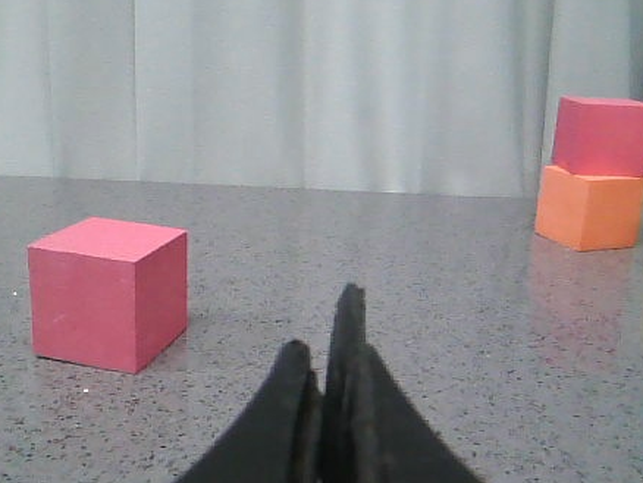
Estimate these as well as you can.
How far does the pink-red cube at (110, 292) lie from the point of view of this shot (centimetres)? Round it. ~36 cm
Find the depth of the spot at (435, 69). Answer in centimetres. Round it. ~75 cm
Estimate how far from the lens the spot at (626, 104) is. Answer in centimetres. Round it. ~59 cm
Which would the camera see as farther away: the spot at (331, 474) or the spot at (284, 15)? the spot at (284, 15)
